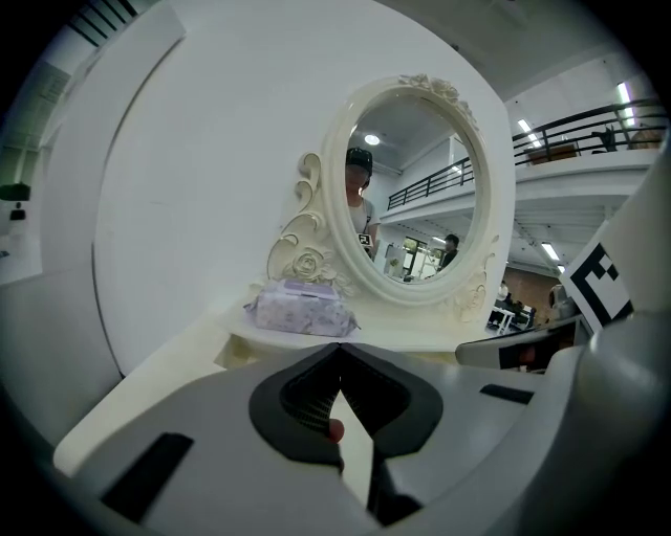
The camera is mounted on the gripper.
**What is the true 3D distance from the spot at (x=236, y=319) to the spot at (x=440, y=190)?
(A) 264.2 centimeters
(B) 511.9 centimeters**
B

**Give the depth of the spot at (x=236, y=172) relative to the camera.
(A) 30.2 centimeters
(B) 58.6 centimeters**
A

**Is the spot at (x=277, y=233) or the spot at (x=474, y=356) the nearer one?
(A) the spot at (x=277, y=233)
(B) the spot at (x=474, y=356)**
B

**Which would the camera see as farther away: the spot at (x=206, y=178) or the spot at (x=440, y=190)?
(A) the spot at (x=206, y=178)
(B) the spot at (x=440, y=190)**
B

